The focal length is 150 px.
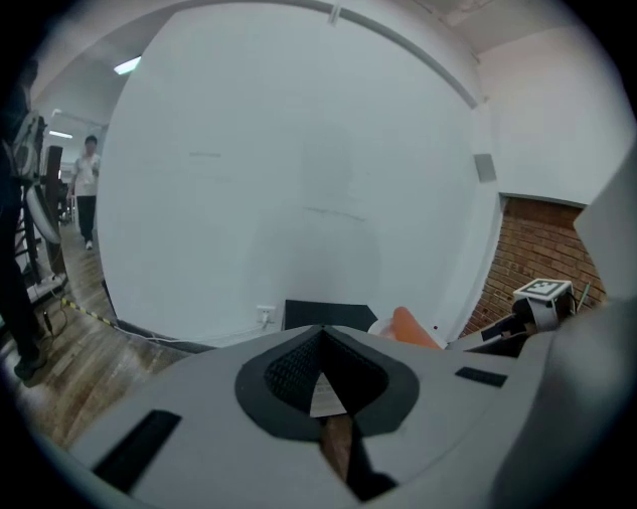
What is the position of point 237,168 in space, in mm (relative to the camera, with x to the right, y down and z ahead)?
(-299, -319, 480)

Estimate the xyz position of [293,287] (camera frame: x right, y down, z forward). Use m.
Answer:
(-0.111, 0.145, 0.658)

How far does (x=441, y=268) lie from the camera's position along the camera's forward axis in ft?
2.796

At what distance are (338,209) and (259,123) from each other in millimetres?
467

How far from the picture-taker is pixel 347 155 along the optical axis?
0.549 meters

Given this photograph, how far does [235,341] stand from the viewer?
68.3 cm

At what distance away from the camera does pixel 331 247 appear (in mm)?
645

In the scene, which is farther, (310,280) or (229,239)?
(310,280)

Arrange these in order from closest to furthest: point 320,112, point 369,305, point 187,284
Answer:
point 320,112 → point 187,284 → point 369,305

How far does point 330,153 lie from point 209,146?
472mm

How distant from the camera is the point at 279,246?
1.957ft

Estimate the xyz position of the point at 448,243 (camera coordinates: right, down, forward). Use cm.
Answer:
(84.4, -6.5, 81.2)

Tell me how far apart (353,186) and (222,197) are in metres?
0.520

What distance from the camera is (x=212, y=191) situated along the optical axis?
18.97 inches

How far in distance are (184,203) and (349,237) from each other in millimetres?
697

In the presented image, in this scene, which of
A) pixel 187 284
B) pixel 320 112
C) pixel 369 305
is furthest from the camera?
pixel 369 305

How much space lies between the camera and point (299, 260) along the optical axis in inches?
24.78

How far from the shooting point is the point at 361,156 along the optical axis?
0.561 metres

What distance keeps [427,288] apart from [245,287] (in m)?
1.066

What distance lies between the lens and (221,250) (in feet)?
1.810

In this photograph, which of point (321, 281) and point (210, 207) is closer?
point (210, 207)

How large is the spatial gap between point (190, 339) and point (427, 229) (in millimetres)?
1448
